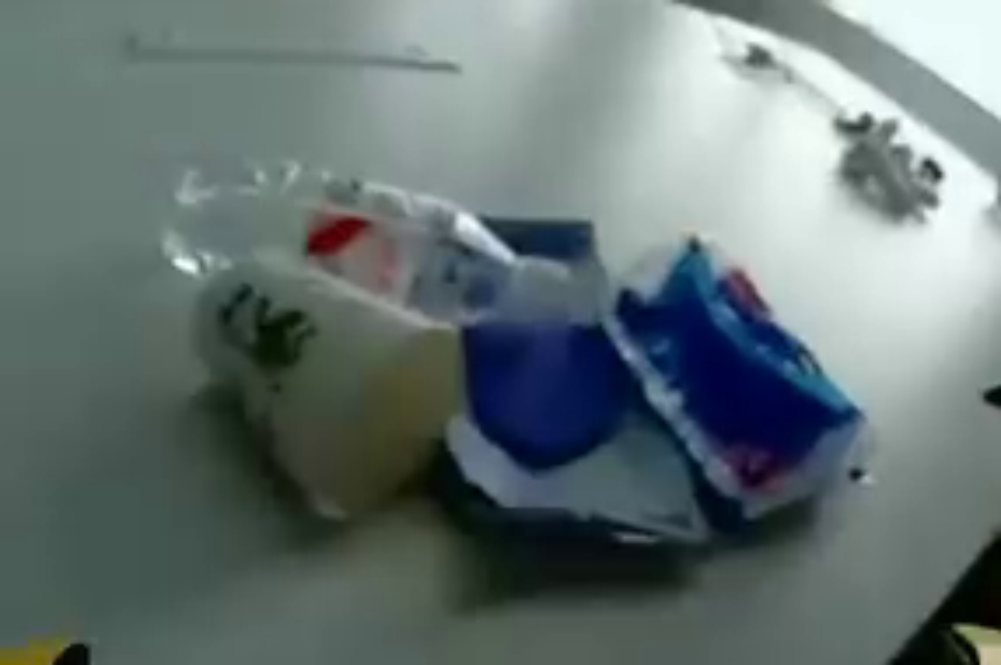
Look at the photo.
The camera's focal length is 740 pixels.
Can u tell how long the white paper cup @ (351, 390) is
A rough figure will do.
Approximately 4 in
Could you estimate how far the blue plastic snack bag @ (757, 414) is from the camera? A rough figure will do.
Approximately 13 in
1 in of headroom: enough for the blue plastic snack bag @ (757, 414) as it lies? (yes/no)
No
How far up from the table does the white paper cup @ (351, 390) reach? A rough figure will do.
Approximately 3 in
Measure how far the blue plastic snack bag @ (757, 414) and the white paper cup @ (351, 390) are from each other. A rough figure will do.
Approximately 7 in
